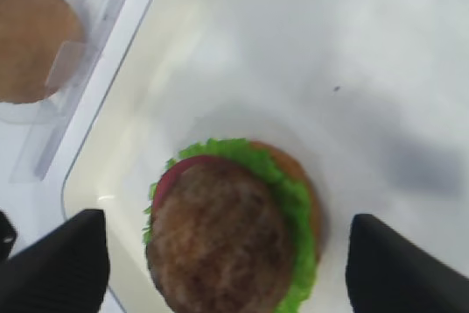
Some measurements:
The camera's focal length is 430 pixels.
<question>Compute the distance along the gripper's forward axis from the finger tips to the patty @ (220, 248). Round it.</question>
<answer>It's 3 in.</answer>
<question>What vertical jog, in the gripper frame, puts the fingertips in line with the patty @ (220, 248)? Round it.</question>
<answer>Shift 2 in down.</answer>
